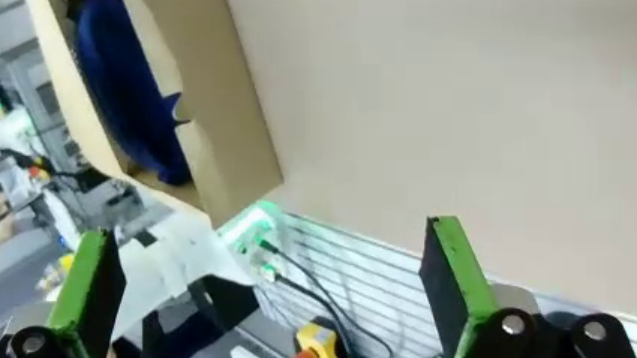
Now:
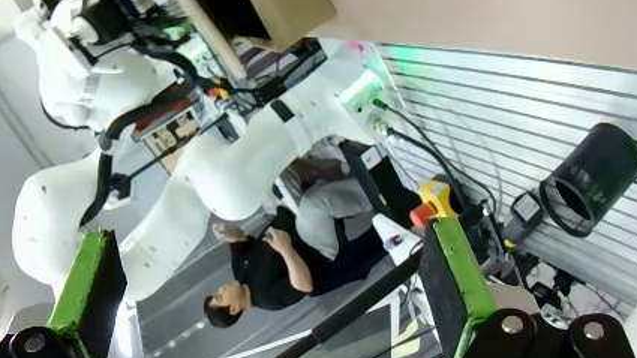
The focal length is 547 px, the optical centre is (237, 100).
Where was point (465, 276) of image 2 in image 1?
on the gripper
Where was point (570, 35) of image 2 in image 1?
out of view
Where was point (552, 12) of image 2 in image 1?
out of view
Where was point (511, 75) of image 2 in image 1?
hidden
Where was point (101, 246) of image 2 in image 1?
on the gripper
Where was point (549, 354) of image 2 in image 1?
on the gripper
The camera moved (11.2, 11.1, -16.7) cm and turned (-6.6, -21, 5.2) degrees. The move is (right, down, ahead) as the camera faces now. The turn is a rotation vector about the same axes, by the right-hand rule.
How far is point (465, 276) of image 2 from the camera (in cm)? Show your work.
In image 1: it moves with the camera, so can't triangulate
Depth ≈ 10.7 cm
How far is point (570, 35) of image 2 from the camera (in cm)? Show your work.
In image 1: out of view, so can't triangulate
Depth ≈ 30.5 cm
